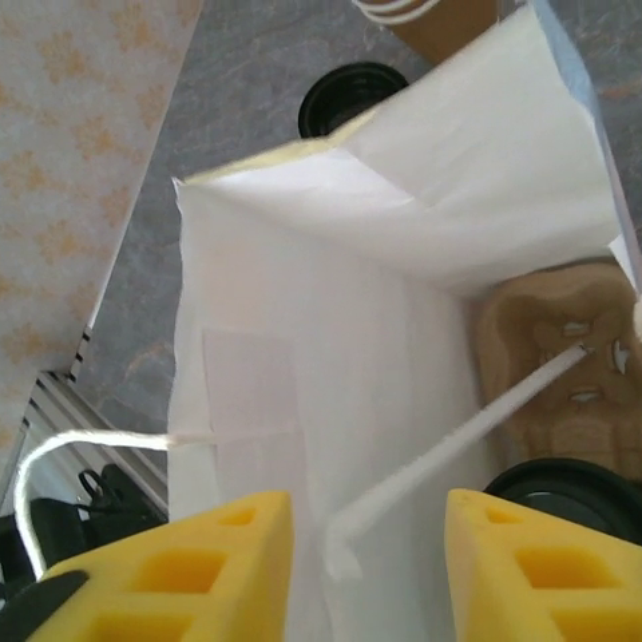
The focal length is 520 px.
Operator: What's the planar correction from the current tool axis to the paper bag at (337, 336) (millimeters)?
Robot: The in-plane displacement from the gripper axis to the paper bag at (337, 336) amounts to 13 mm to the left and 33 mm down.
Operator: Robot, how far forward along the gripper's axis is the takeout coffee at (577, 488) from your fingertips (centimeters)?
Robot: Approx. 9.2 cm.
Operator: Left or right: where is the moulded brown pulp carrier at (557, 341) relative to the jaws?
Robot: I'd say right.
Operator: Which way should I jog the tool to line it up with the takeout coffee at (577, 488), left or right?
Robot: Hmm, right.
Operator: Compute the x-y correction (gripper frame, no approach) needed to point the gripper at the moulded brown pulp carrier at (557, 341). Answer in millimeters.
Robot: Shift 122 mm to the right and 91 mm down.
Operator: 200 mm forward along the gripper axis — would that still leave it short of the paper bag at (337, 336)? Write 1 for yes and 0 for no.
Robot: 0
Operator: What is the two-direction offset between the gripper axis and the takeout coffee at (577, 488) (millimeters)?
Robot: In the end effector's frame, pointing the fingers straight at the takeout coffee at (577, 488) calls for a shift of 85 mm to the right and 84 mm down.
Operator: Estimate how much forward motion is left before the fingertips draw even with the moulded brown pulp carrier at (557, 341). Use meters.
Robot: 0.229 m from the fingertips.
